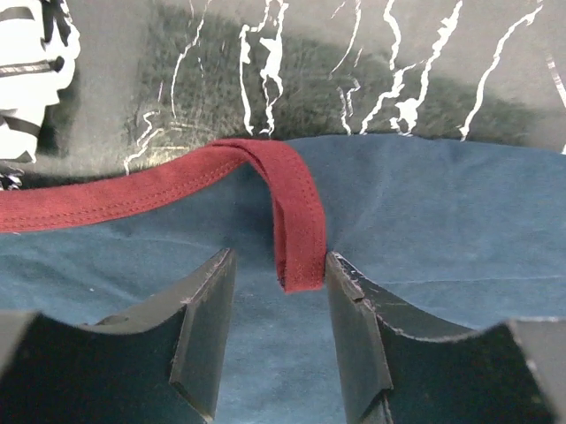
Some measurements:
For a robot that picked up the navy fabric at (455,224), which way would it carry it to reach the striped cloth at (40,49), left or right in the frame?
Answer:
left
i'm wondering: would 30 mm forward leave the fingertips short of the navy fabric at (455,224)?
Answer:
no
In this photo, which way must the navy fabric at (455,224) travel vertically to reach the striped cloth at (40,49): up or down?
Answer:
up
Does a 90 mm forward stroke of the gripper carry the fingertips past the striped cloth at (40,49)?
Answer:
yes
